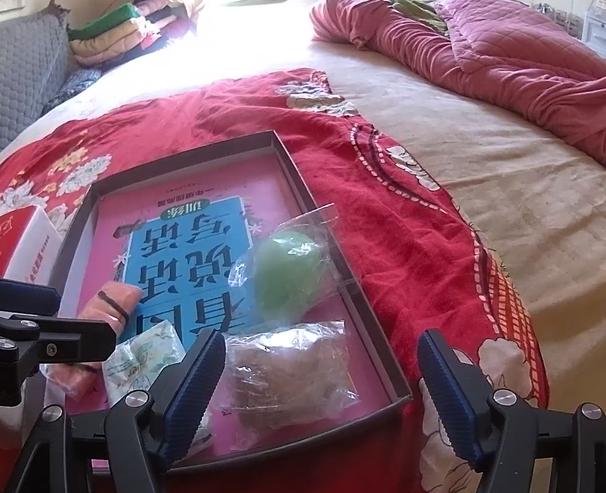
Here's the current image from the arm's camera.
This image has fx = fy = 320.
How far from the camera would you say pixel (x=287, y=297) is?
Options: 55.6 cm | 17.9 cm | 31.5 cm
17.9 cm
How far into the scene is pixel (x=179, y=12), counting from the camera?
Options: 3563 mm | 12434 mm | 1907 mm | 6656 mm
1907 mm
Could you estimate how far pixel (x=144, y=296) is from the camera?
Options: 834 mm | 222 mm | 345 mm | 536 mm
222 mm
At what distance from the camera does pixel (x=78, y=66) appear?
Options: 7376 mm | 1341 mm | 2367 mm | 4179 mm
1341 mm
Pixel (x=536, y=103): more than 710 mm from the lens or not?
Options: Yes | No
No
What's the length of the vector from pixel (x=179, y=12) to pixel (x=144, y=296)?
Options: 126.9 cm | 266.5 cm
266.5 cm
